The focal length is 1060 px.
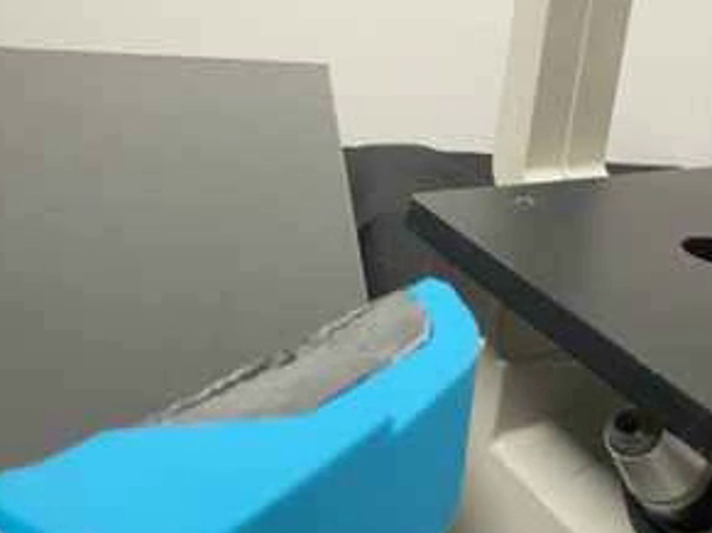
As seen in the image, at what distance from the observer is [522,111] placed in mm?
387

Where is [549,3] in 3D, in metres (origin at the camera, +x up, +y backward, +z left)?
(0.092, -0.369, -0.067)

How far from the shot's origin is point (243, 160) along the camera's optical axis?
0.430m

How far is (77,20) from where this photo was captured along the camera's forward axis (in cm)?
91.3

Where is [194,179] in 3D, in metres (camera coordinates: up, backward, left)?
(0.033, -0.407, 0.062)

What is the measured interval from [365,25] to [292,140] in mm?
469

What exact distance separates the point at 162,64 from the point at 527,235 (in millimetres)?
297

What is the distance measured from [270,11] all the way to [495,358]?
1.974 feet

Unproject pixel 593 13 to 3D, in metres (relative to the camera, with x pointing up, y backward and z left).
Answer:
(0.090, -0.376, -0.084)

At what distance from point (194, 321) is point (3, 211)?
0.103 m

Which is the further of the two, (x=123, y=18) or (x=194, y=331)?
(x=123, y=18)

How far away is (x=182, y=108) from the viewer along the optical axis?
0.485 metres

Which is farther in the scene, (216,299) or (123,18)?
(123,18)

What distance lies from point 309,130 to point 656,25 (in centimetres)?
57.1

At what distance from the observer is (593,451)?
1.171 feet

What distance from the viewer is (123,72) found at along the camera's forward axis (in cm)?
53.7

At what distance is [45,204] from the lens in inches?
14.68

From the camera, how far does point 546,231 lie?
321 mm

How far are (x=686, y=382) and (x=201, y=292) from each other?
0.145m

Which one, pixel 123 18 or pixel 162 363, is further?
pixel 123 18

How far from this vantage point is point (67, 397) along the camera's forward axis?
26.5cm
